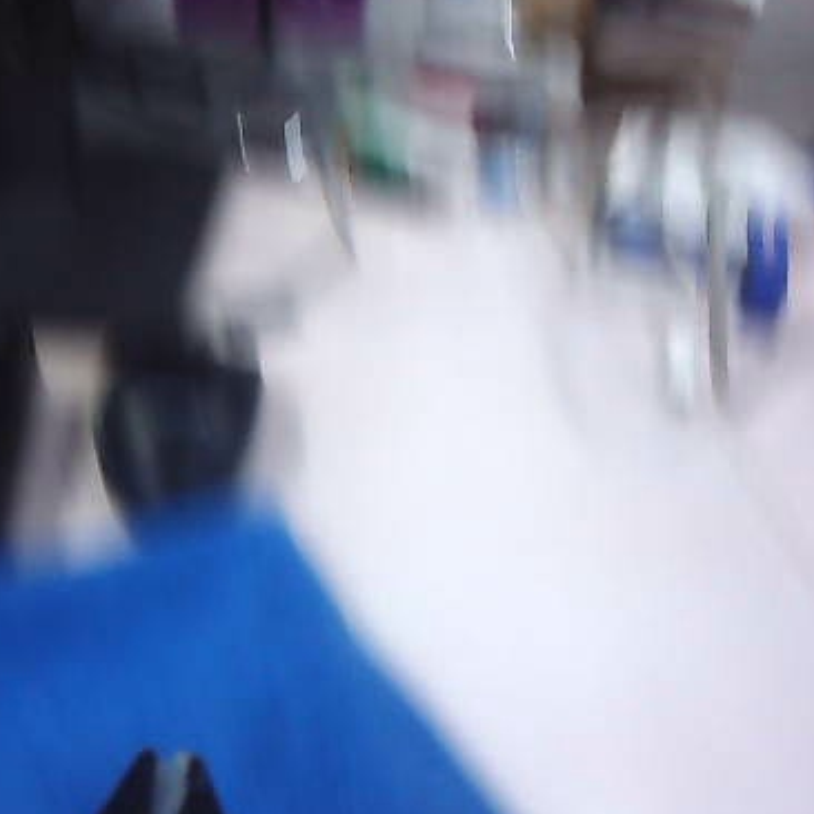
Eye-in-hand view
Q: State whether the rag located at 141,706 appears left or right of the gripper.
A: Left
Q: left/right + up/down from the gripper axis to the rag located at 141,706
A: Left: 2.7 centimetres; down: 13.8 centimetres
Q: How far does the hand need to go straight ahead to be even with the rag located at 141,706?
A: 13.3 centimetres
